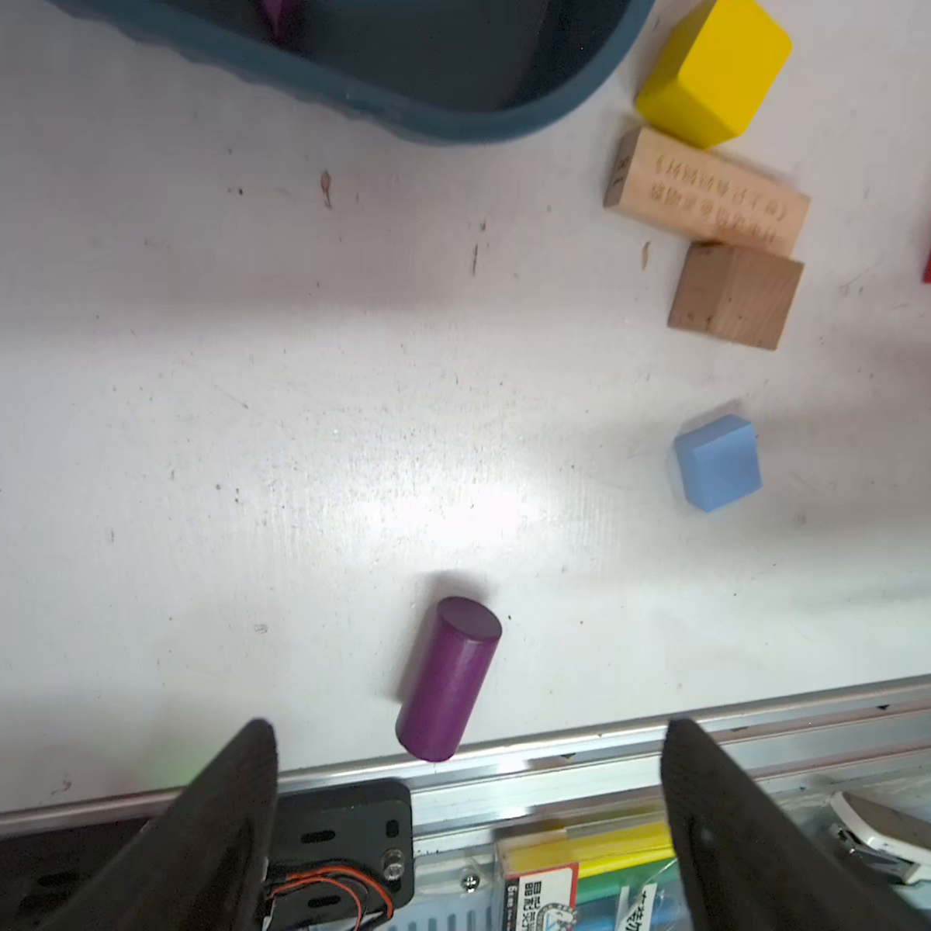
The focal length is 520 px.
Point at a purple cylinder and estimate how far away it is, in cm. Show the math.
Position in the image: (468, 628)
Endpoints: (419, 670), (479, 690)
Span in pixels = √((479 − 419)² + (690 − 670)²) = 63 px
True span ≈ 2.6 cm
Depth = focal length × true span ÷ span in pixels = 520 × 2.6 ÷ 63 = 21.5 cm
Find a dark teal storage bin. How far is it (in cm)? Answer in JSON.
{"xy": [452, 69], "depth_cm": 17.4}
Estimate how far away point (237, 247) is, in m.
0.179
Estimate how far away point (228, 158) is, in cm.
17.1
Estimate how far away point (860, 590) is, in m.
0.274
